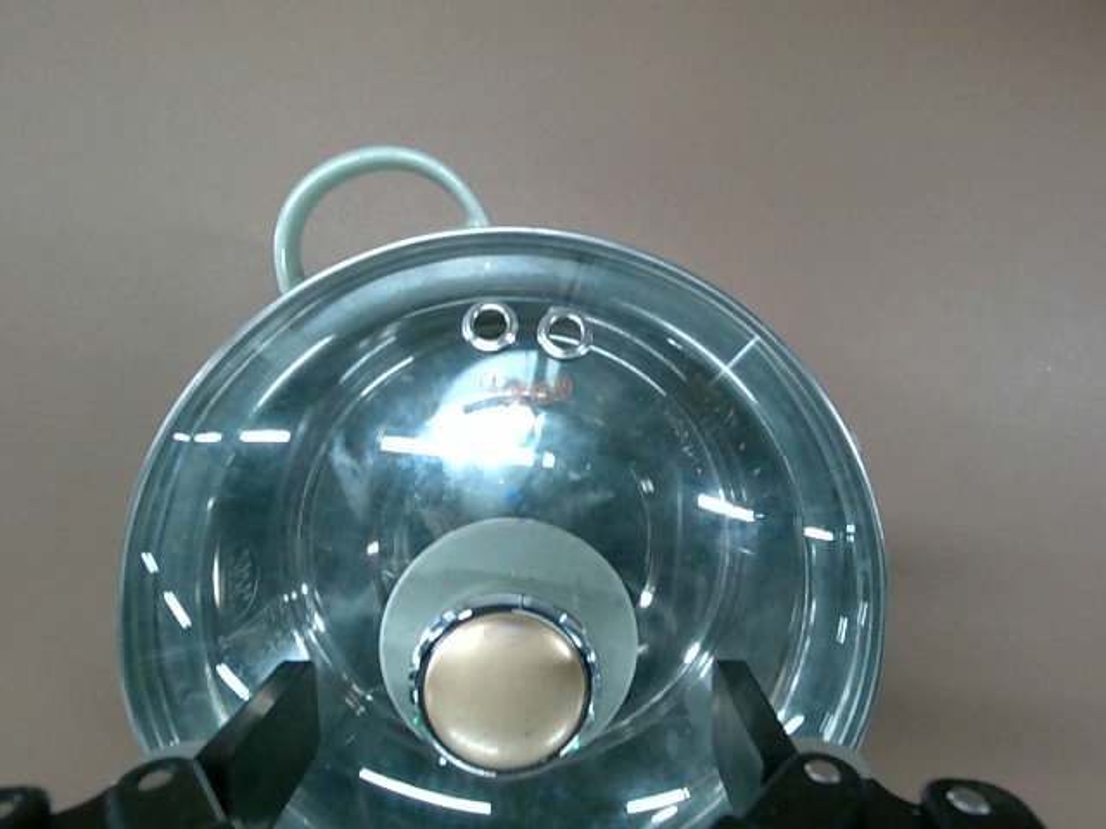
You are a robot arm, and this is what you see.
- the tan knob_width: 3.7 centimeters
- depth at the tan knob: 15.1 centimeters
